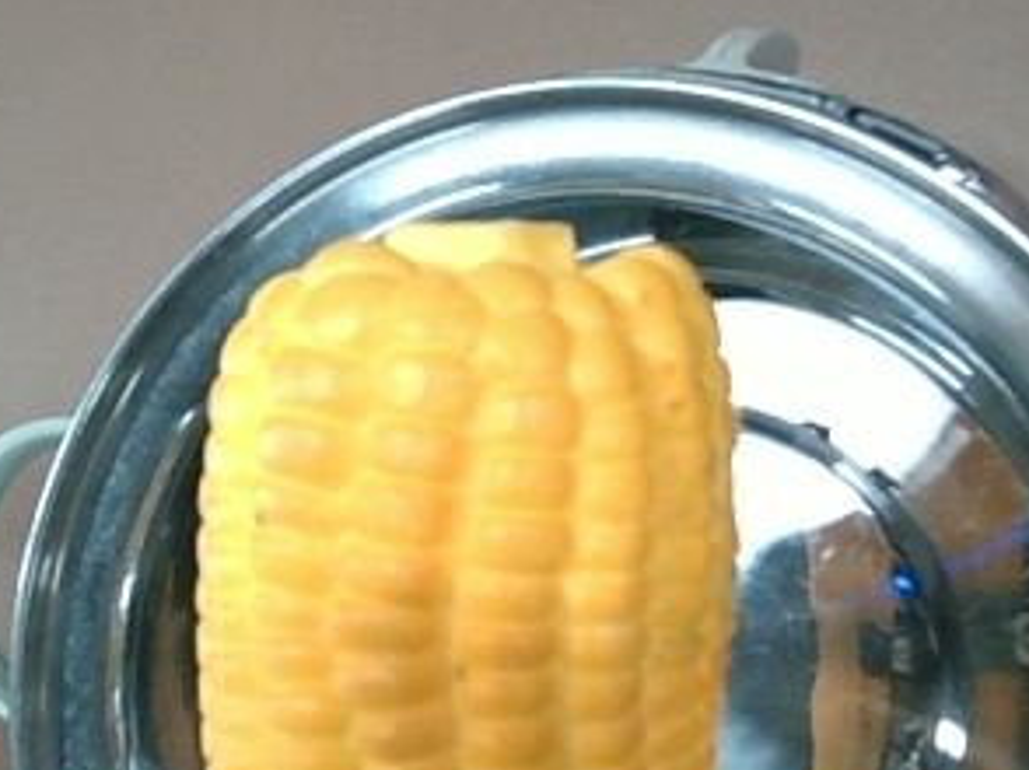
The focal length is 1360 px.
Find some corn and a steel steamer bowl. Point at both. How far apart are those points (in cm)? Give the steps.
Corn: pixel (467, 509), depth ≈ 10.6 cm
Steel steamer bowl: pixel (995, 568), depth ≈ 29.4 cm
Gap in the image plane ≈ 10.3 cm
Depth gap = 29.4 - 10.6 = 18.8 cm
Distance = √(gap in the image plane² + depth gap²) = √(10.3² + 18.8²) = 21.4 cm
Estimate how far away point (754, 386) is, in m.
0.33
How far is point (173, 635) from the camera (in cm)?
28.4
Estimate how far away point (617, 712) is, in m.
0.11
